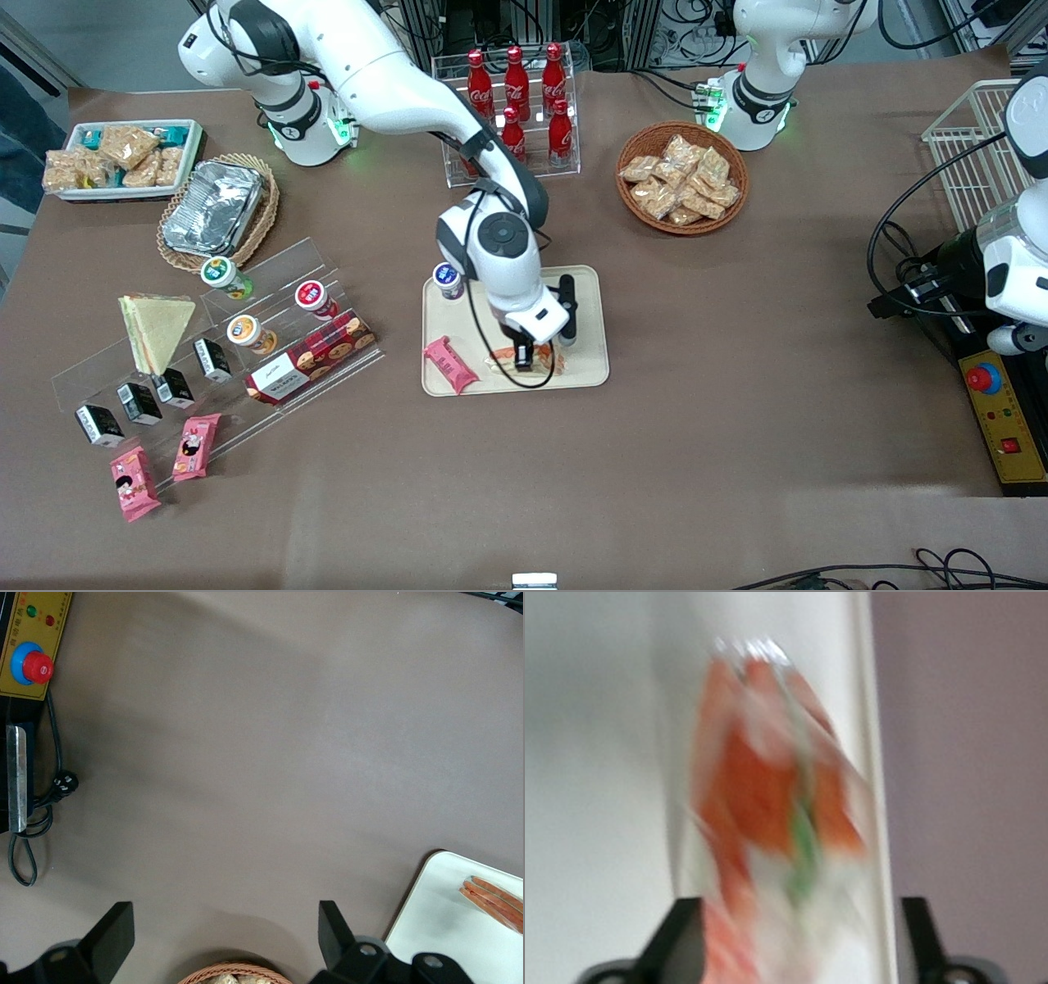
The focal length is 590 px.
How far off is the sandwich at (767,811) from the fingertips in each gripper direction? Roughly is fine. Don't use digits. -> one centimetre to the left, two centimetres up and four centimetres forward
